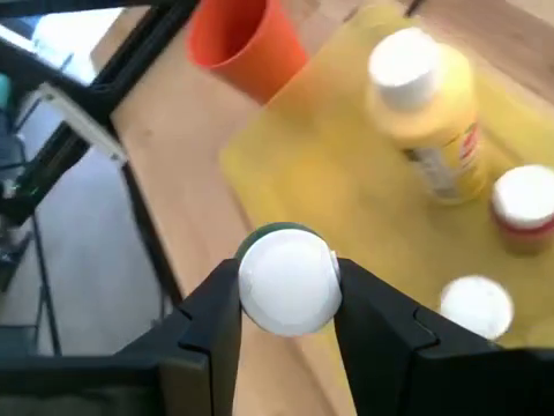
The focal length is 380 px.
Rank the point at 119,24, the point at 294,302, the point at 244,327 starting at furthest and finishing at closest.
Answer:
the point at 119,24 → the point at 244,327 → the point at 294,302

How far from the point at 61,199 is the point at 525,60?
240.5cm

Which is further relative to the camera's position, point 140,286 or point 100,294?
point 100,294

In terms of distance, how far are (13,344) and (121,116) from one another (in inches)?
82.91

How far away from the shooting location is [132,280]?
65.50 inches

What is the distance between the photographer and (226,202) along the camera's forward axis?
0.417 meters

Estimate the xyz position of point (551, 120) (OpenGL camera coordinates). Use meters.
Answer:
(0.197, 0.063, -0.278)

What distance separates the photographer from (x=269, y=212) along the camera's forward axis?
1.231 feet

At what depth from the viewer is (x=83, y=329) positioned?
176.3 cm

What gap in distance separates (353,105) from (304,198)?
10.1 centimetres

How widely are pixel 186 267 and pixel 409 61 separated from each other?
0.336m

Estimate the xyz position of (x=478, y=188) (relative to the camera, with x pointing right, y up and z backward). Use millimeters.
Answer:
(145, 14, -277)

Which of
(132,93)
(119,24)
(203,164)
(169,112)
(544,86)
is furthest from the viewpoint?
(119,24)

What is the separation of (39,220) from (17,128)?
1172mm

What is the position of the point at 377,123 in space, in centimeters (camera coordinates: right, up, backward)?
(5.1, 4.3, -19.3)

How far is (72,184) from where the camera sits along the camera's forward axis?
7.063ft

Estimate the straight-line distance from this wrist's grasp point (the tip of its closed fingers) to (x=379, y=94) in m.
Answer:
0.108

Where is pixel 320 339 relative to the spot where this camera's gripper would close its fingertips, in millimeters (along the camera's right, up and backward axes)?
(33, -95, -216)

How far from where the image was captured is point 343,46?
31.9 cm

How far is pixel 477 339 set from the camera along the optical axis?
63mm

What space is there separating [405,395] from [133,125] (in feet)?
1.852

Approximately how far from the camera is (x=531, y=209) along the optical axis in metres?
0.183

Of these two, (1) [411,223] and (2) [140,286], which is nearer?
(1) [411,223]

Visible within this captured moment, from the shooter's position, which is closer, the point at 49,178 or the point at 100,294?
the point at 49,178

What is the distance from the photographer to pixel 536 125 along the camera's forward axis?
28.2cm

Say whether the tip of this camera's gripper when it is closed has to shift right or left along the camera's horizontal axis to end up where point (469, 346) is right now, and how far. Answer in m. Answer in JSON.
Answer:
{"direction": "right", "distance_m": 0.026}

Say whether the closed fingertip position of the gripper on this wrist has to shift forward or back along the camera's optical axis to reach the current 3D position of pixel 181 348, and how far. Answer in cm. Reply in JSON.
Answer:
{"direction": "back", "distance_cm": 5.2}
